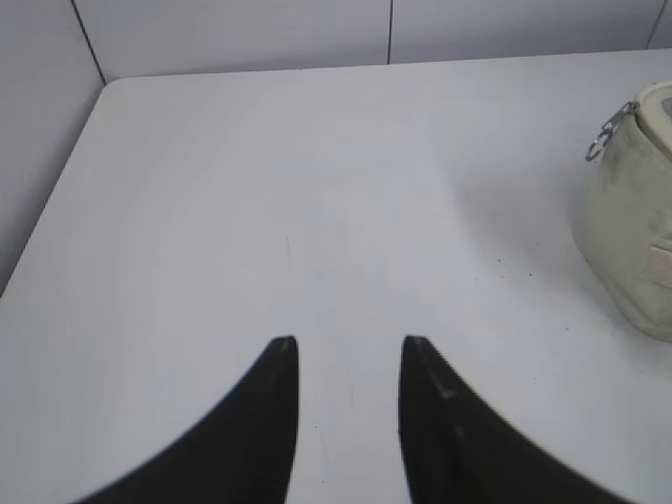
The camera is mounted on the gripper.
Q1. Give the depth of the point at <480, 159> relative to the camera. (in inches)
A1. It's about 22.0 inches away.

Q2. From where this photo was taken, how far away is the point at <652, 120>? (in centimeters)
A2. It's about 36.6 centimeters away.

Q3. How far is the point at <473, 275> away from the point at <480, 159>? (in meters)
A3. Best guess: 0.164 meters.

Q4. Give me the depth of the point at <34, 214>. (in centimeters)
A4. Depth: 54.6 centimeters.

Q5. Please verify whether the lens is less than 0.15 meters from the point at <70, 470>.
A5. No

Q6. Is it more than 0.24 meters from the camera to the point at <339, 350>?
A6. Yes

